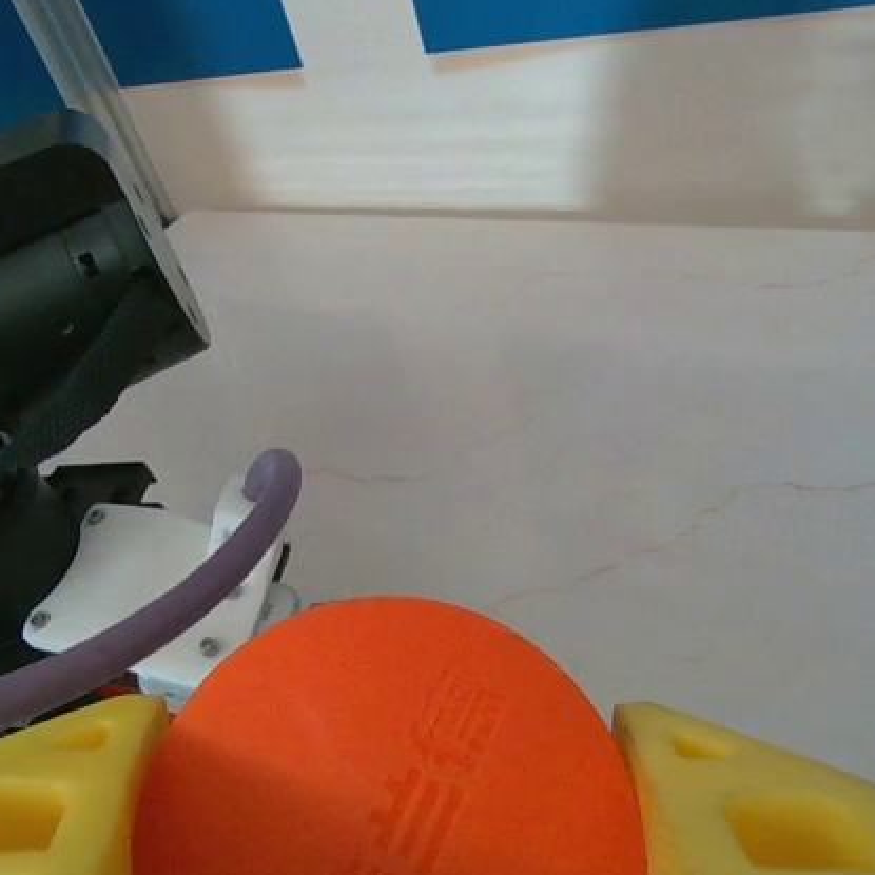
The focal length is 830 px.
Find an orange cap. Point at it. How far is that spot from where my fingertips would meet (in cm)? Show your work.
Where the fingertips would meet: at (395, 747), depth ≈ 9.4 cm
Orange cap: at (391, 779), depth ≈ 7.9 cm
Forward = object depth - fingertip depth = 7.9 - 9.4 = -1.5 cm
Right of the fingertips ≈ -0.1 cm
Down from the fingertips ≈ -0.2 cm
Distance = sqrt(forward^2 + right^2 + down^2) = sqrt((-1.5)^2 + (-0.1)^2 + (-0.2)^2) = 1.5 cm
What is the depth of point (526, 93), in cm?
60.0
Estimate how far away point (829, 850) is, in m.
0.071
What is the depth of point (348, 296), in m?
0.641
